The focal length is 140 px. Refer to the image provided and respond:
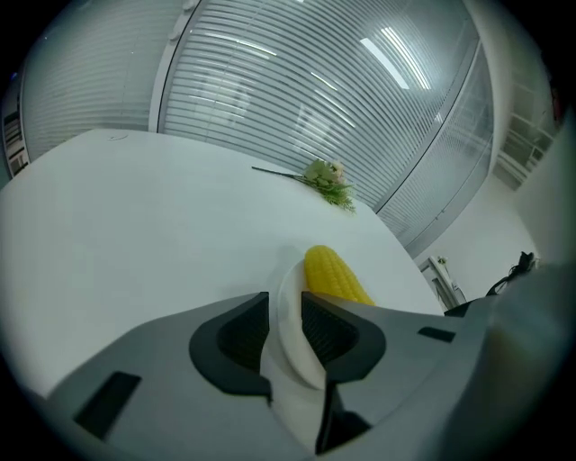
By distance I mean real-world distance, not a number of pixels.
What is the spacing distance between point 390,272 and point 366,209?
15.16 inches

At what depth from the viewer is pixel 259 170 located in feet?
1.048

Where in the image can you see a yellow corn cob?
[334, 275]

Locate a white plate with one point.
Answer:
(295, 358)

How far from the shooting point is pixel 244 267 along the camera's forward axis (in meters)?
0.128

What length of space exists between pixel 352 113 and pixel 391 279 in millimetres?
523

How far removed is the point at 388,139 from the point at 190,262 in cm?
74.0

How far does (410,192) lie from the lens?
2.198 ft

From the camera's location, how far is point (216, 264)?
0.117 metres

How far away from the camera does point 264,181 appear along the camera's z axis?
288mm

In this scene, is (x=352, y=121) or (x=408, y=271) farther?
(x=352, y=121)

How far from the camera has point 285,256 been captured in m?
0.164

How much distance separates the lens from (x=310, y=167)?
0.361 m

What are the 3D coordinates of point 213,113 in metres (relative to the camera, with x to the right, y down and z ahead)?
(-0.219, -0.339, 0.294)

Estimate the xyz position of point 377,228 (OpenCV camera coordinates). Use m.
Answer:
(0.315, -0.005, 0.432)

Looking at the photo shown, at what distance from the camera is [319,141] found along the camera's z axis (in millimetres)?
423

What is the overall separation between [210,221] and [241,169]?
184mm

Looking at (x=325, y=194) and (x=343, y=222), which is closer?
(x=343, y=222)

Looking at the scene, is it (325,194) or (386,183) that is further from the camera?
(386,183)
